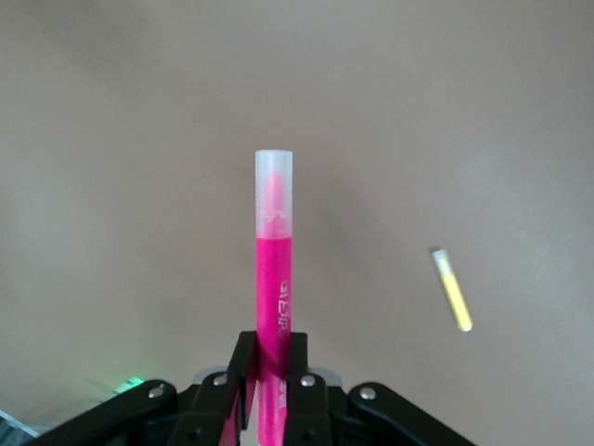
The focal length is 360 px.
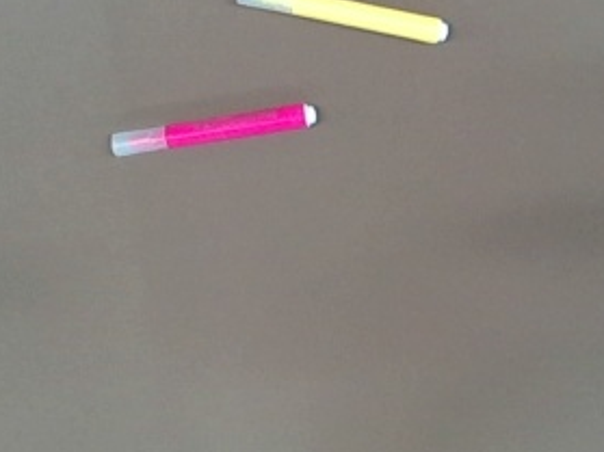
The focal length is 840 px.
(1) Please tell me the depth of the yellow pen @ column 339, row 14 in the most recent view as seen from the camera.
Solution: 0.519 meters, roughly.
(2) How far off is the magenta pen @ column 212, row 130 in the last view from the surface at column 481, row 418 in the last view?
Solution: About 0.294 meters, straight-line.
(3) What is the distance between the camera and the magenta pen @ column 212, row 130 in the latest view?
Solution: It's about 0.551 meters away.
